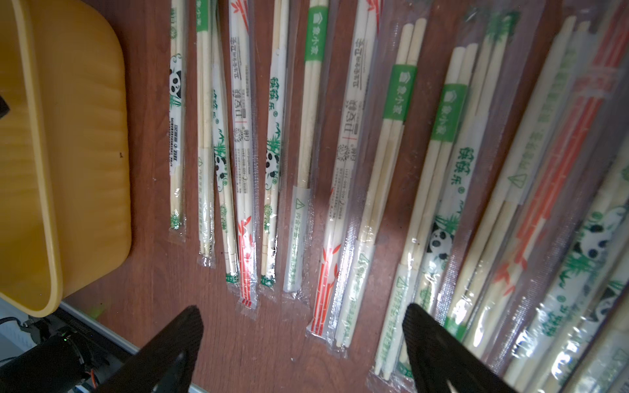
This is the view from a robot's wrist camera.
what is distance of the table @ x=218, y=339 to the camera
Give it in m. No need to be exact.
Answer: Looks like 0.21 m.
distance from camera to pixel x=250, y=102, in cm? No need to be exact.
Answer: Somewhere near 15 cm.
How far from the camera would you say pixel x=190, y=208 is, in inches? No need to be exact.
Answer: Approximately 7 in.
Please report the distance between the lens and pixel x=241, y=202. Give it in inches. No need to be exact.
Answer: Somewhere near 7 in.
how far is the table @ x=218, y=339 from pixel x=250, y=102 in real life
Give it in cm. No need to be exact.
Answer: Somewhere around 20 cm.
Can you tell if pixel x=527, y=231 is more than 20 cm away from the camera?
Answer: no
